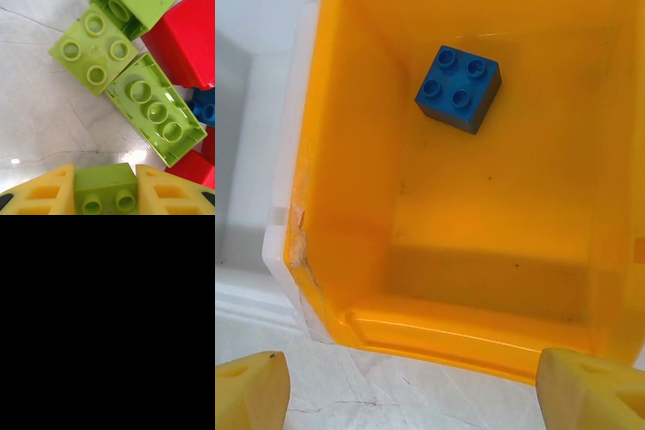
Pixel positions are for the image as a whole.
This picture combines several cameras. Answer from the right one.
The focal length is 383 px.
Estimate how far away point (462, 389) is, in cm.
19.1
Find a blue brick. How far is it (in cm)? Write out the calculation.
Pixel: (457, 87)
Opposite edges: (443, 122), (475, 54)
Size in the image = √((475 − 443)² + (122 − 54)²) = 75 px
Actual size ≈ 3.5 cm
Distance = focal length × actual size / size in the image = 383 × 3.5 / 75 = 17.9 cm
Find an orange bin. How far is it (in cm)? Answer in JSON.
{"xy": [467, 323], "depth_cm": 15.1}
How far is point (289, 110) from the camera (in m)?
0.148
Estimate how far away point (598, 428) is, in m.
0.065
